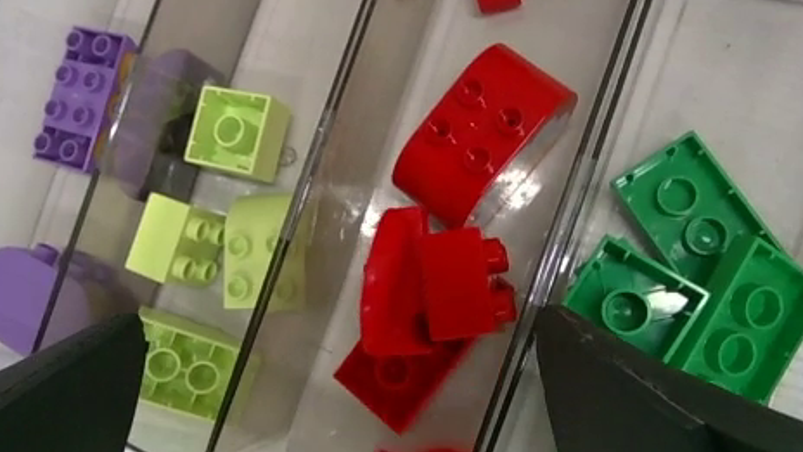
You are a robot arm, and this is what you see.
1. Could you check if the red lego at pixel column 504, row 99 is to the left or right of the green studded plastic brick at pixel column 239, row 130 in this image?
Right
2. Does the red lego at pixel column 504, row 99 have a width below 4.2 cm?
Yes
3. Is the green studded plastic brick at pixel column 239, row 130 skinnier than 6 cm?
Yes
